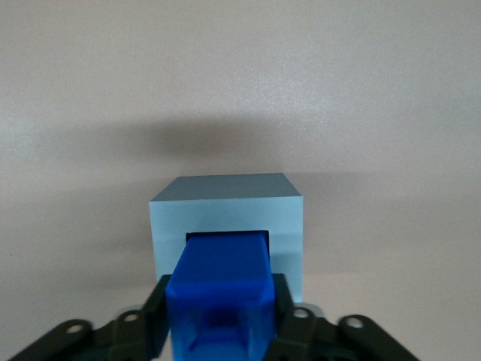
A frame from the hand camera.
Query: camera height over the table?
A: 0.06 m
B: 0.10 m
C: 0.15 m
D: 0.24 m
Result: D
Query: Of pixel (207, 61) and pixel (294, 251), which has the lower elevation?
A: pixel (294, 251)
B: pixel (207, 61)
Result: B
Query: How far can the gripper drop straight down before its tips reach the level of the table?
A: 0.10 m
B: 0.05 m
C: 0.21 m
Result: A
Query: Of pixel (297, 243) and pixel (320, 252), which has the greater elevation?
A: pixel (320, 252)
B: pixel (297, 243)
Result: B
